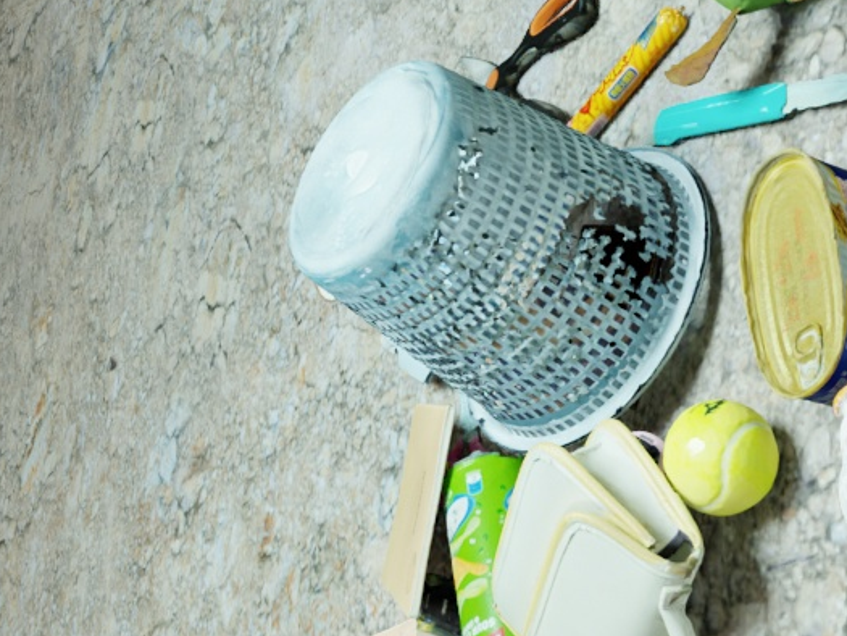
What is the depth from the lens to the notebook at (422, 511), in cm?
109.6
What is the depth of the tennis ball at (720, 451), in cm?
83.4
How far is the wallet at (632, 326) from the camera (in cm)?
100.2
